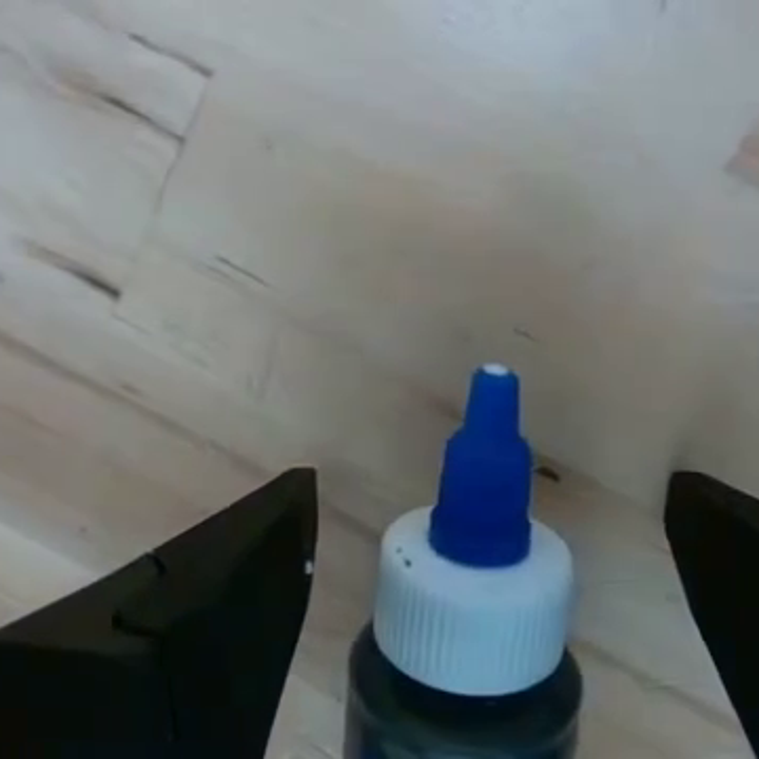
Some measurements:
Q: If I wanted my jaws lined up with the blue bottle at (471, 572), how far would I slide sideways?
A: Left 0.6 centimeters.
Q: How far away does the blue bottle at (471, 572) sit from the point where this was shot?
1: 8.6 centimeters
2: 4.8 centimeters
A: 1: 8.6 centimeters
